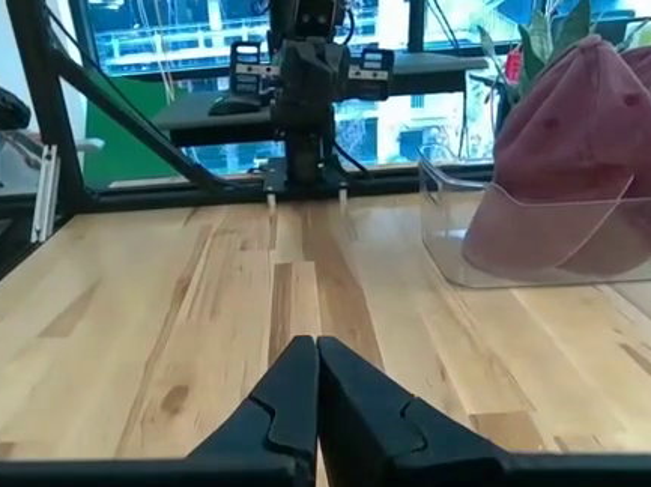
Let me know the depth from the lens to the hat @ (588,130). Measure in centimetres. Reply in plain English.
The hat @ (588,130) lies at roughly 38.9 cm from the camera.
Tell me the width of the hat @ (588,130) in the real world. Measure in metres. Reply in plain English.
The hat @ (588,130) measures 0.124 m across.
